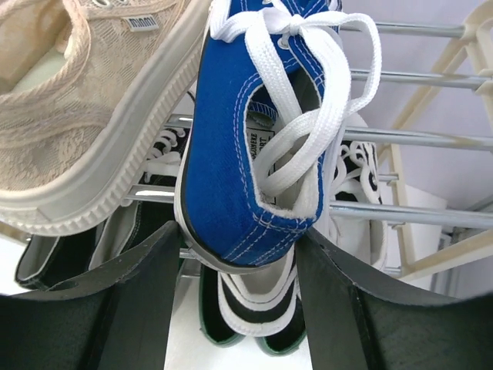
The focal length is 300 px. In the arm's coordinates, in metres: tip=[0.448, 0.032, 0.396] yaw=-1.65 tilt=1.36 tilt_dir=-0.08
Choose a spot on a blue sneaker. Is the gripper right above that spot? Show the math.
Blue sneaker: pixel (249, 196)
Where the gripper would land: (238, 228)
Error right in the image ≈ 0.003 m
Error up in the image ≈ -0.005 m (as if seen from straight overhead; perspective puts the point's pixel above the landing spot)
Image right, in the arm's axes = (cos(yaw), sin(yaw)) = (cos(-1.65), sin(-1.65)) = (-0.079, -0.997)
Image up, in the arm's axes = (-sin(yaw), cos(yaw)) = (0.997, -0.079)
Move = error right · image right + error up · image up = 0.003 · (-0.079, -0.997) + (-0.005) · (0.997, -0.079) = (-0.005, -0.003) m
Goal = tip + move = (0.448, 0.032) + (-0.005, -0.003) = (0.443, 0.029) m
Distance to move = √((-0.005)² + (-0.003)²) = 0.006 m
Lined up (within 0.02 m)? 0.006 < 0.02, so yes
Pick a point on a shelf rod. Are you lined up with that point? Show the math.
Shelf rod: pixel (386, 27)
Where the gripper would land: (238, 228)
Error right in the image ≈ 0.122 m
Error up in the image ≈ 0.187 m
Image right, in the arm's axes = (cos(yaw), sin(yaw)) = (cos(-1.65), sin(-1.65)) = (-0.079, -0.997)
Image up, in the arm's axes = (-sin(yaw), cos(yaw)) = (0.997, -0.079)
Move = error right · image right + error up · image up = 0.122 · (-0.079, -0.997) + 0.187 · (0.997, -0.079) = (0.177, -0.136) m
Goal = tip + move = (0.448, 0.032) + (0.177, -0.136) = (0.625, -0.104) m
Distance to move = √(0.177² + (-0.136)²) = 0.223 m
Lined up (within 0.02 m)? 0.223 ≥ 0.02, so no
